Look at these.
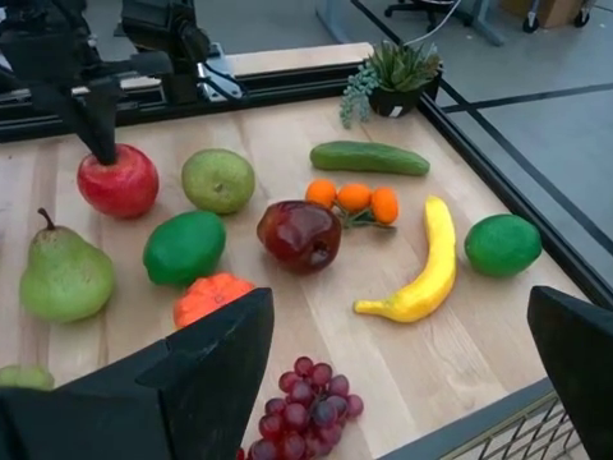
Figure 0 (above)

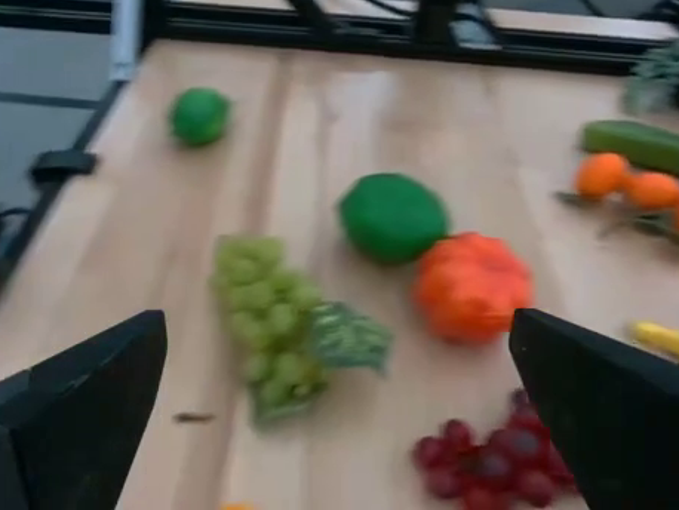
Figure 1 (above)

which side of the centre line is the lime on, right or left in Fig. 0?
right
